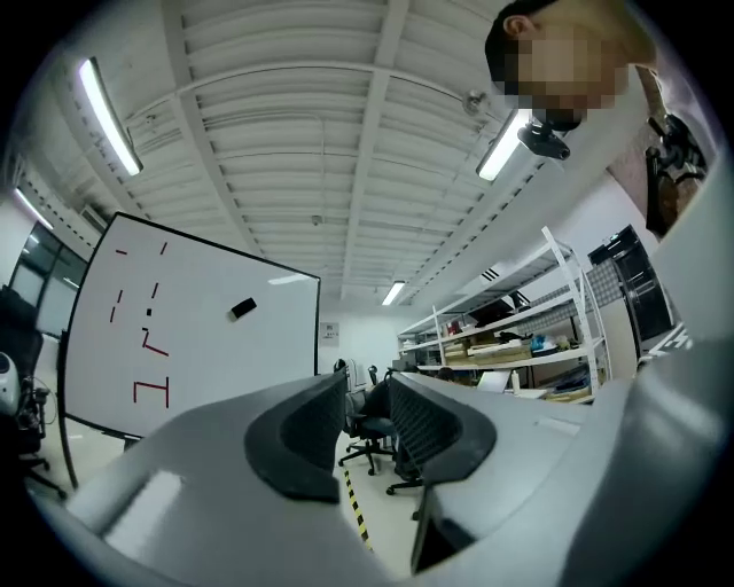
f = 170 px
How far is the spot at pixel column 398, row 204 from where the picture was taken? 77.7 inches.
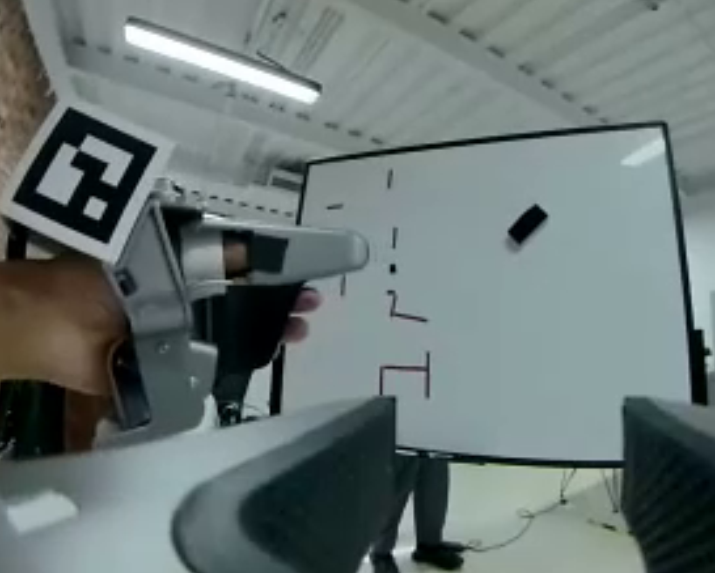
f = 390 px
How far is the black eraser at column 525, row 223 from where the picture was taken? 37.3 inches.
